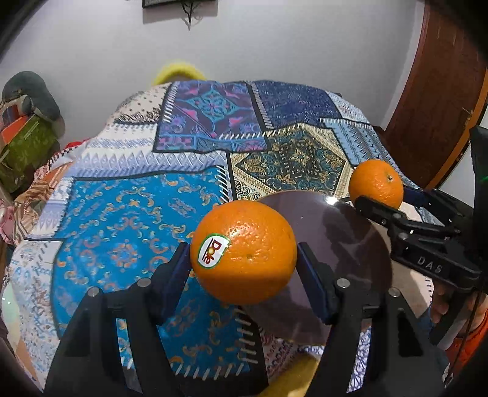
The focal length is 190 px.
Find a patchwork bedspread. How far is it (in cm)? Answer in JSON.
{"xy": [121, 220], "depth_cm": 18.8}
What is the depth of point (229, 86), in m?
0.41
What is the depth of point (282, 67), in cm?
100.0
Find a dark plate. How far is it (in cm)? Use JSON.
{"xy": [344, 244], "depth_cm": 20.3}
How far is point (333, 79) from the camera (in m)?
1.13
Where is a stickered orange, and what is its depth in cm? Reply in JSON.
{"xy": [244, 251], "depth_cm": 9.2}
